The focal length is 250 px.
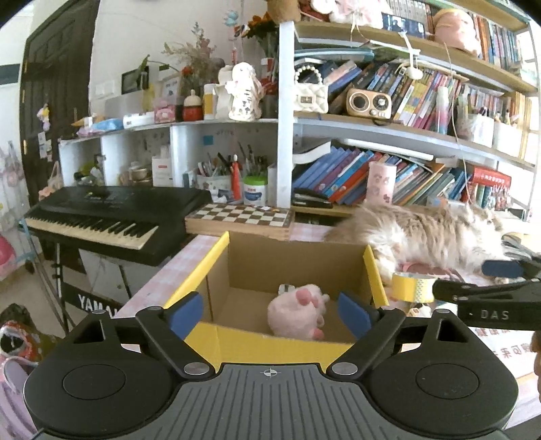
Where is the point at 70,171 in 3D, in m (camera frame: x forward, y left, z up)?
(1.002, 1.082, 0.330)

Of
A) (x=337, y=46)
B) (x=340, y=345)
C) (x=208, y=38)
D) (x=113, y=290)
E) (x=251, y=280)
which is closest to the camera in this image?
(x=340, y=345)

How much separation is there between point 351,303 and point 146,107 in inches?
45.76

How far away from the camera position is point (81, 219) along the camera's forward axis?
693mm

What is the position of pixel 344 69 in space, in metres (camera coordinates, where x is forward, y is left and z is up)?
(0.605, -0.213, 0.478)

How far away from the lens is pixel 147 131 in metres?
1.037

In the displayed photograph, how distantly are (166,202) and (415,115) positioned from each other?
0.832m

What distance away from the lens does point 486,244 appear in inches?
18.68

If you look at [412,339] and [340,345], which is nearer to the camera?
[412,339]

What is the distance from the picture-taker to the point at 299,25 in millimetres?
537

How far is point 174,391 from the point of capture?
5.0cm

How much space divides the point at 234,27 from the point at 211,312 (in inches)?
35.38

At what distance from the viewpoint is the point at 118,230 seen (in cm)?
63.1

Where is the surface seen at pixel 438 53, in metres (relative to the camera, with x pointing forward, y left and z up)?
(0.479, -0.490, 0.528)

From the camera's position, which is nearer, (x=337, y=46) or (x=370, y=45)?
(x=370, y=45)

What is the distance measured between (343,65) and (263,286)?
0.642 metres

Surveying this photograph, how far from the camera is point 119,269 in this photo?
1071 millimetres

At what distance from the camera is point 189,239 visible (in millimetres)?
657

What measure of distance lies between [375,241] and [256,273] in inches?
10.71

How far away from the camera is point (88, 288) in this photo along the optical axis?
4.256 feet

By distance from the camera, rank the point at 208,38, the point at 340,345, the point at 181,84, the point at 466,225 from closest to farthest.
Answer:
the point at 340,345, the point at 466,225, the point at 208,38, the point at 181,84

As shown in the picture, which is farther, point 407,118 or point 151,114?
point 151,114

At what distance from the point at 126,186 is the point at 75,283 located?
1.101 metres
